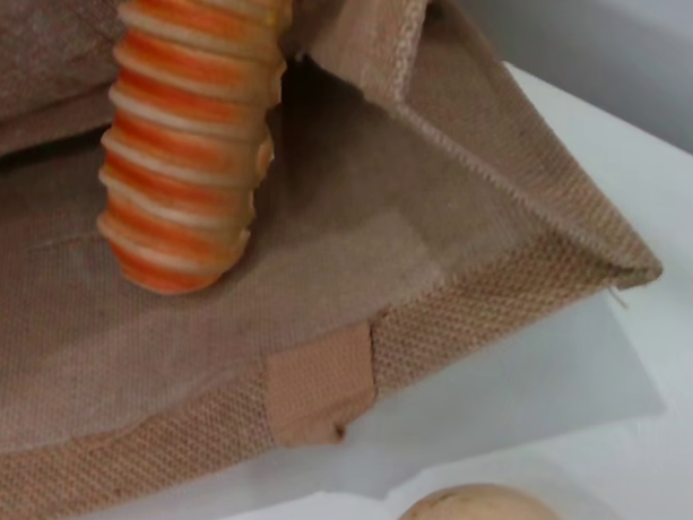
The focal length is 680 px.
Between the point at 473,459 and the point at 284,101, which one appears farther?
the point at 284,101

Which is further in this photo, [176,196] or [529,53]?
[529,53]

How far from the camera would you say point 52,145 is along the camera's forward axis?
1.130ft

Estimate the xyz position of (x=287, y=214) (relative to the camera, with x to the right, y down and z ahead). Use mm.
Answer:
(-25, -19, 291)

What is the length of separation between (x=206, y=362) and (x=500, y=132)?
0.452 ft

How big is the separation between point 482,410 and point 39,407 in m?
0.17

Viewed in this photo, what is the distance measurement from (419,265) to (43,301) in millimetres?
165

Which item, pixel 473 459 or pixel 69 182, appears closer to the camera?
pixel 473 459

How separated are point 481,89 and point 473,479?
0.506ft

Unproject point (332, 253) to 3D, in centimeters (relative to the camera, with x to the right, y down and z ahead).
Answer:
(-0.5, -0.2, 26.4)

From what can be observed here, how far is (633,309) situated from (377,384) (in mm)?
115

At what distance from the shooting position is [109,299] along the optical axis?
28.9 cm

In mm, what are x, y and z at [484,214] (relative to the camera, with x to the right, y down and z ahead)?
(46, -15, 230)

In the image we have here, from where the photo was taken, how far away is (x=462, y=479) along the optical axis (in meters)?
0.24

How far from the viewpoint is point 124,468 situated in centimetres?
24.0

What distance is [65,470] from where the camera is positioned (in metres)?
0.25

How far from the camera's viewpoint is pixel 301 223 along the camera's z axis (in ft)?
0.93

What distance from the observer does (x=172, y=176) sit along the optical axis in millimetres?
247

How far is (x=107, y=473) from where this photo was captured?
24.1 cm

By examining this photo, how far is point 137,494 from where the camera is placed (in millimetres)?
233

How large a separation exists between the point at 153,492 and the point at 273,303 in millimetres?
77
